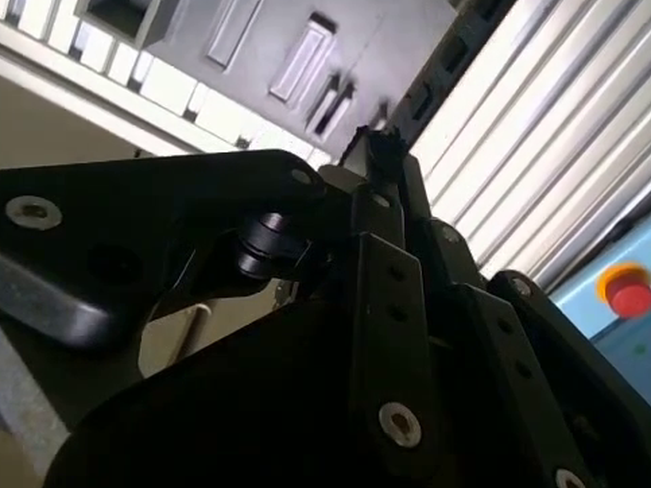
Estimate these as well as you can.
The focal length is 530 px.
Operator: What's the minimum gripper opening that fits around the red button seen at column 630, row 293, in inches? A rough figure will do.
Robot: The red button seen at column 630, row 293 has a width of 1 inch.
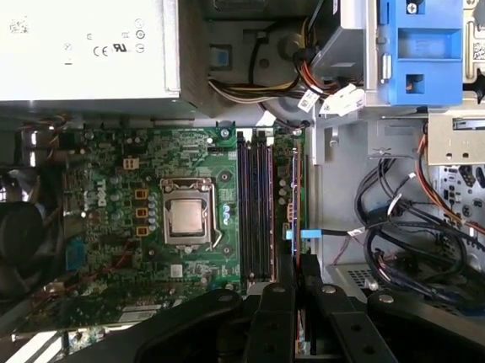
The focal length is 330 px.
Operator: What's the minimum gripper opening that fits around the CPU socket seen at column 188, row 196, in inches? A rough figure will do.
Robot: The CPU socket seen at column 188, row 196 has a width of 2 inches.
